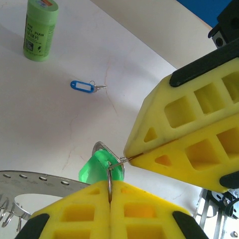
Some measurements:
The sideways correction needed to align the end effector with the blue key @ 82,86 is 5.5 cm left.
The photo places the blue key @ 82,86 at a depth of 39.9 cm.
